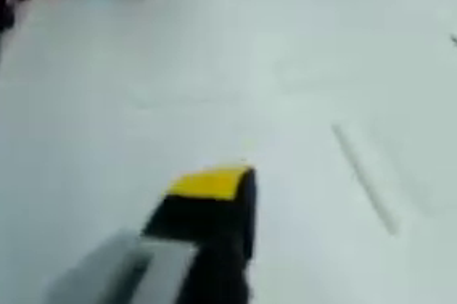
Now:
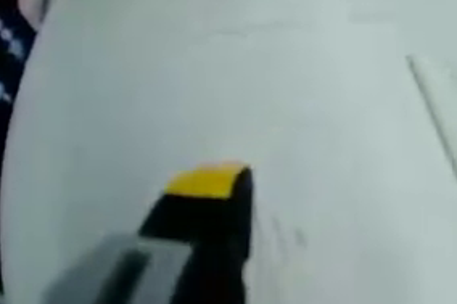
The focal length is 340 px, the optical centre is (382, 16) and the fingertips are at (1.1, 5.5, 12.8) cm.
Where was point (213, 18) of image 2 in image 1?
[153, 86]
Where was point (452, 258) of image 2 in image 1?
[393, 298]
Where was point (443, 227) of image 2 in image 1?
[380, 272]
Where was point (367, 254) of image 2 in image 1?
[314, 299]
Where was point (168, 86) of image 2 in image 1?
[113, 150]
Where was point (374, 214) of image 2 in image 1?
[314, 264]
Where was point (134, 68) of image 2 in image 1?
[81, 131]
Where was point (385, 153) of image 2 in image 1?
[318, 211]
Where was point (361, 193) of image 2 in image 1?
[300, 247]
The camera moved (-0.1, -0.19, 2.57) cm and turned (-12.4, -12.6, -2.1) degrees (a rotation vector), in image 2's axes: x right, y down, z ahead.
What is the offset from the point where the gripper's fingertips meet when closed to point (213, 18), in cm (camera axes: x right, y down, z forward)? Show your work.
In image 1: (153, 86)
Lens distortion: too large to triangulate
Depth by eye ≈ 24.1 cm
Right of the camera ≈ -13.1 cm
Down from the camera ≈ 0.1 cm
Offset = (right, down, depth) - fingertips = (-13.1, 0.1, 24.1) - (1.1, 5.5, 12.8) = (-14.2, -5.4, 11.3) cm
Is that point where the fingertips would close? no
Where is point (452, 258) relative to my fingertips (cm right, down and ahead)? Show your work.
In image 1: (393, 298)
Lens distortion: too large to triangulate
Depth by eye ≈ 14.9 cm
Right of the camera ≈ 3.9 cm
Down from the camera ≈ 13.3 cm
Offset = (right, down, depth) - fingertips = (3.9, 13.3, 14.9) - (1.1, 5.5, 12.8) = (2.8, 7.8, 2.1) cm
Is that point where the fingertips would close? no
